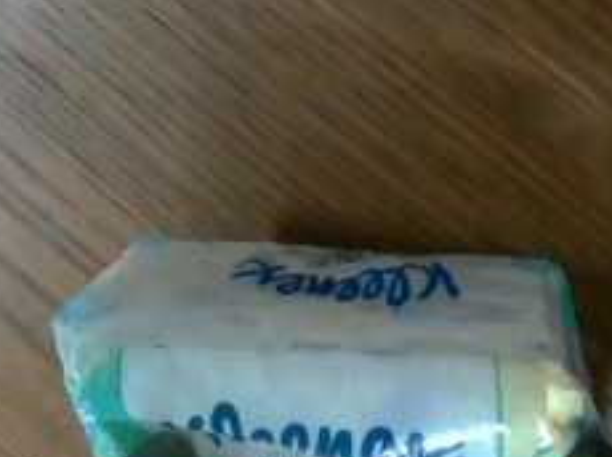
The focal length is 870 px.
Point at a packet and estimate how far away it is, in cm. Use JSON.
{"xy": [363, 375], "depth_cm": 8.1}
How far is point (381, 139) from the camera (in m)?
0.102
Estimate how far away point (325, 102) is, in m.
0.103
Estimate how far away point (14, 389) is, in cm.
14.6
